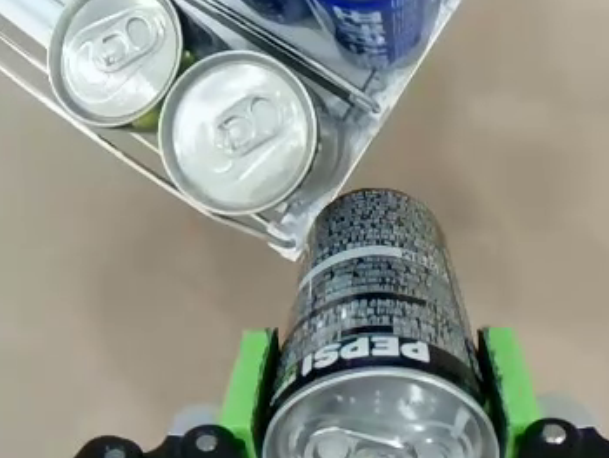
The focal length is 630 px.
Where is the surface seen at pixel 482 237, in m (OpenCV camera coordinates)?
(0.091, 0.005, 0.311)

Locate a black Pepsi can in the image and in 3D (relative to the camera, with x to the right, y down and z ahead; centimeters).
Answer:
(376, 300), at (1.6, 1.6, 13.5)

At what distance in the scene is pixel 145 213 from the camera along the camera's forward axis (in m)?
0.340

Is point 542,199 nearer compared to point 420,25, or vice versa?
point 420,25

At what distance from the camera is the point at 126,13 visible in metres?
0.202

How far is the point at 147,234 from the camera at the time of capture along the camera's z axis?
1.118 feet

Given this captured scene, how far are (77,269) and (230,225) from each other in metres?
0.102

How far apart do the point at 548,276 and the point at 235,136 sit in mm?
192

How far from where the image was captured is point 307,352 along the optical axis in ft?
0.413

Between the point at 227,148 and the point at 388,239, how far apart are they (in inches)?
2.53

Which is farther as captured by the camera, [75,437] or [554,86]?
[75,437]

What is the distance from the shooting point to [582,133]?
0.297 metres

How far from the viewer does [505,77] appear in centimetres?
30.1

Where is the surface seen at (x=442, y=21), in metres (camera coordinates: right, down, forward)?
(0.069, -0.105, 0.301)

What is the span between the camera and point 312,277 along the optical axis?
162mm

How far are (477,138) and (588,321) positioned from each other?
115mm

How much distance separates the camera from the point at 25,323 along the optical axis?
36.0 cm

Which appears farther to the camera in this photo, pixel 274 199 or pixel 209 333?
pixel 209 333
